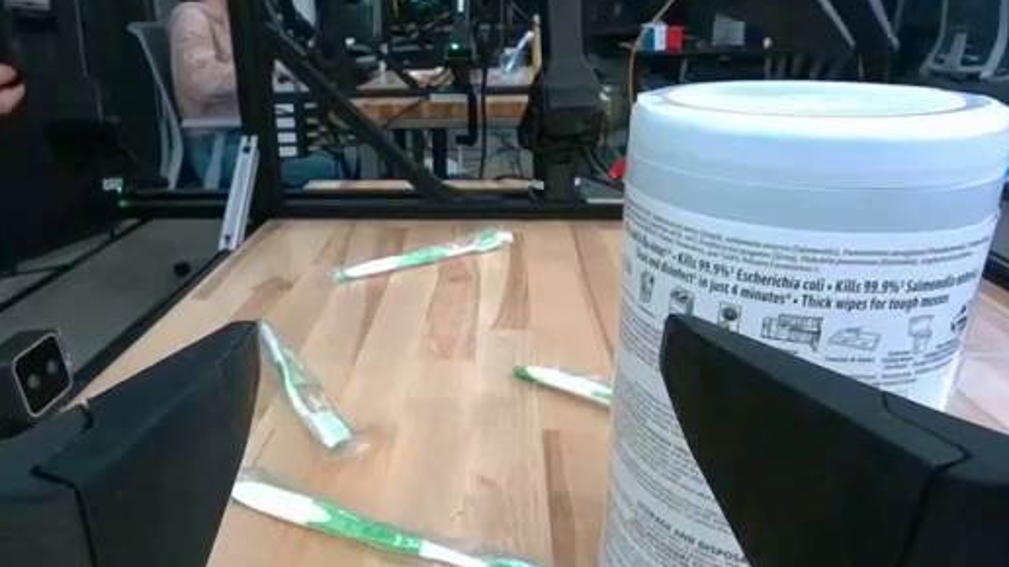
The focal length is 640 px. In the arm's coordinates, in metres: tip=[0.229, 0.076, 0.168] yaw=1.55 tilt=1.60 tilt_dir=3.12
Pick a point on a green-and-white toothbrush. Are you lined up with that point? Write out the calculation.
Green-and-white toothbrush: pixel (311, 513)
Spot straight below the gripper: below the picture
Error right in the picture ≈ -0.078 m
Error up in the picture ≈ 0.164 m
Picture right, in the arm's axes = (cos(yaw), sin(yaw)) = (cos(1.55), sin(1.55)) = (0.021, 1.000)
Picture up, in the arm's axes = (-sin(yaw), cos(yaw)) = (-1.000, 0.021)
Move = error right * picture right + error up * picture up = -0.078 * (0.021, 1.000) + 0.164 * (-1.000, 0.021) = (-0.166, -0.075) m
Target = tip + move = (0.229, 0.076) + (-0.166, -0.075) = (0.063, 0.001) m
Length of the move = sqrt((-0.166)^2 + (-0.075)^2) = 0.182 m
Lined up (within 0.02 m)? 0.182 >= 0.02, so no
